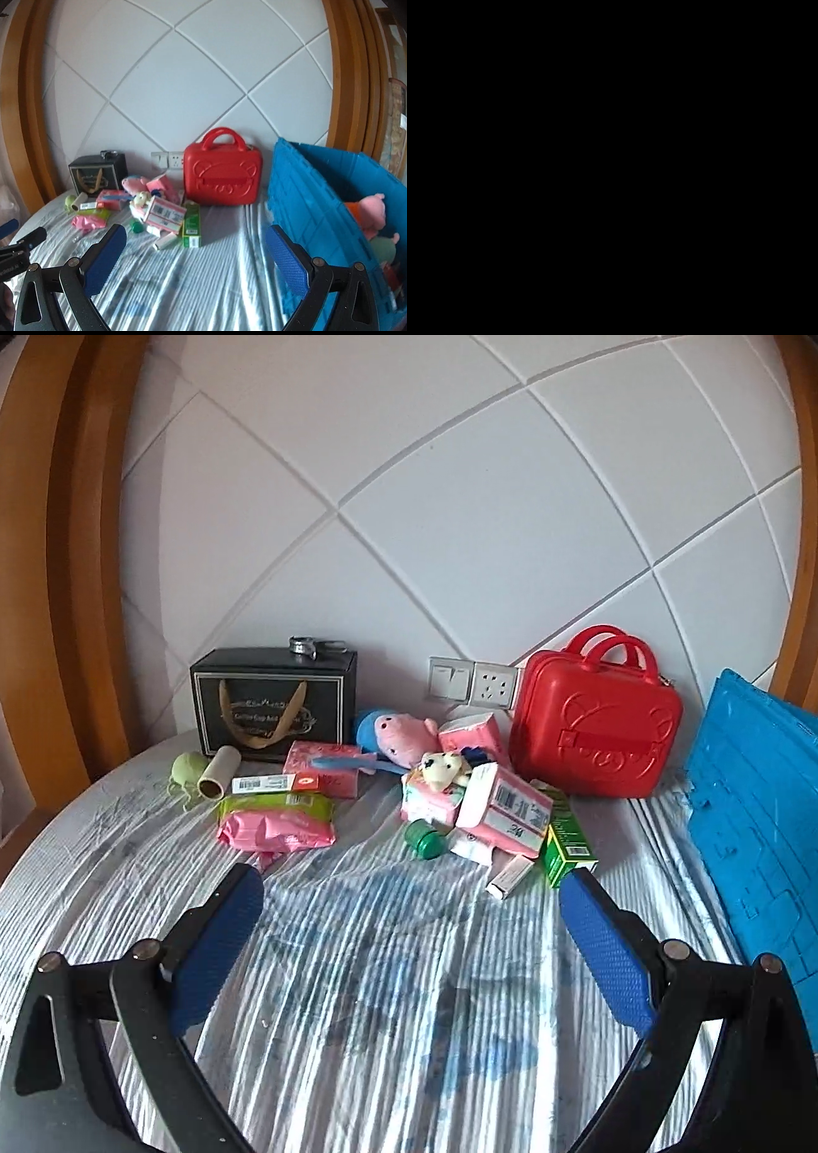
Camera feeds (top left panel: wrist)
The picture puts the blue crate located at <323, 208> at a depth of 20.0 cm.
The camera sees pixel <216, 30> at a depth of 52.5 cm.
Going straight from pixel <216, 30> to the blue crate located at <323, 208> covers 70.2 cm.
From where the picture was taken, pixel <192, 96> is about 63.8 cm away.
The camera's distance to pixel <225, 284> is greater than its distance to pixel <318, 240> by 16.0 cm.
The estimated depth of pixel <127, 146> from the camera is 70.8 cm.
